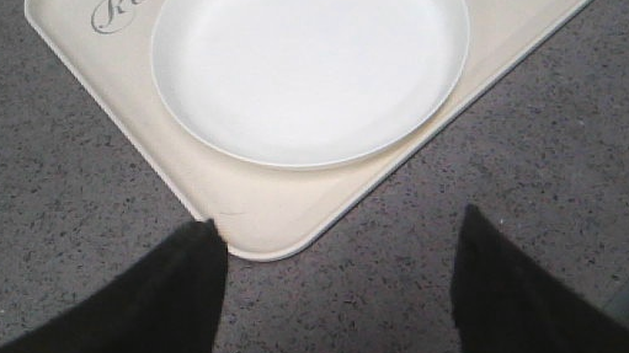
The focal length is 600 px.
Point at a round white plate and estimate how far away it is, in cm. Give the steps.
Location: (312, 42)
Edge pixels: (152, 44), (467, 44)
Size in pixels = 467 − 152 = 315 px
Actual size ≈ 18.2 cm
Distance from the camera = focal length × actual size / size in pixels = 600 × 18.2 / 315 = 34.7 cm
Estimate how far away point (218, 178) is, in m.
0.322
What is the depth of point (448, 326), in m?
0.274
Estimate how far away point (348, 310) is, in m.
0.282
